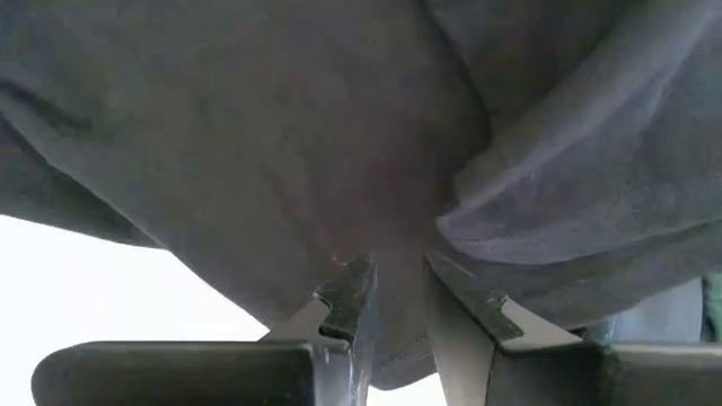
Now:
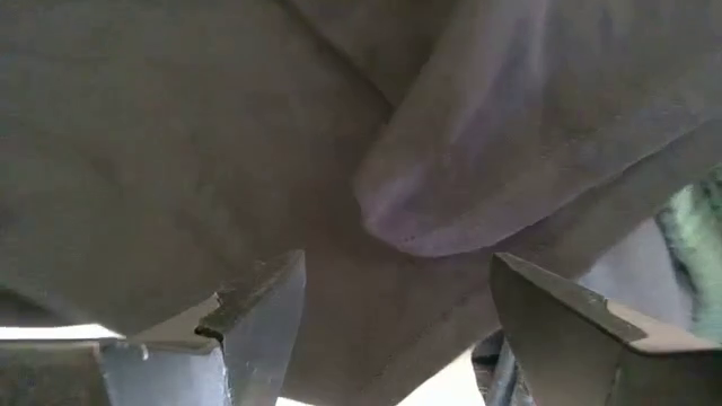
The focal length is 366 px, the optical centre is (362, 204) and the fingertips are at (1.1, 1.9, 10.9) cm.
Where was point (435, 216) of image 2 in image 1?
[504, 226]
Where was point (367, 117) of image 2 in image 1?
[455, 113]
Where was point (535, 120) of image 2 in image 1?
[626, 159]
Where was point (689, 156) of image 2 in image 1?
out of view
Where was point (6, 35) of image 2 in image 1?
out of view
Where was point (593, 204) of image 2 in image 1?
[652, 249]
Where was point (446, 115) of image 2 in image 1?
[551, 138]
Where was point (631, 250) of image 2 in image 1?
[667, 301]
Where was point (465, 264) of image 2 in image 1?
[510, 273]
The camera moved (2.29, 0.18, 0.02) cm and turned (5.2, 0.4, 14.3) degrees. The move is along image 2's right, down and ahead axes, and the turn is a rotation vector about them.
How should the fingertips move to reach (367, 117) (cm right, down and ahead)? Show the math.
Same point in image 1: (455, 113)
Lens distortion: small
Without the rotation = (455, 113) rotated by (-5.2, -0.4, -14.3) degrees = (430, 128)
Shift in x = 430 - 367 = 63 px
Pixels from centre = 430 - 362 = 68 px
Depth = (focal length * move right - pixels from centre * move ahead) / shift = (366 * 2.29 - 68 * 0.02) / 63 = (838.14 - 1.36) / 63 = 836.78 / 63 = 13.3 cm
Right of the camera = (x - centre x) * depth / focal length = (367 - 362) * 13.3 / 366 = 0.2 cm
Down from the camera = (y - centre y) * depth / focal length = (117 - 204) * 13.3 / 366 = -3.2 cm
Offset = (right, down, depth) - fingertips = (0.2, -3.2, 13.3) - (1.1, 1.9, 10.9) = (-0.9, -5.1, 2.4) cm
Between the fingers? no
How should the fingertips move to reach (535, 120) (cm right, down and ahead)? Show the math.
Same point in image 1: (626, 159)
Lens distortion: small
Without the rotation = (626, 159) rotated by (-5.2, -0.4, -14.3) degrees = (603, 130)
Shift in x = 603 - 535 = 68 px
Pixels from centre = 603 - 362 = 241 px
Depth = (focal length * move right - pixels from centre * move ahead) / shift = (366 * 2.29 - 241 * 0.02) / 68 = (838.14 - 4.82) / 68 = 833.32 / 68 = 12.3 cm
Right of the camera = (x - centre x) * depth / focal length = (535 - 362) * 12.3 / 366 = 5.8 cm
Down from the camera = (y - centre y) * depth / focal length = (120 - 204) * 12.3 / 366 = -2.8 cm
Offset = (right, down, depth) - fingertips = (5.8, -2.8, 12.3) - (1.1, 1.9, 10.9) = (4.7, -4.7, 1.4) cm
Between the fingers? no
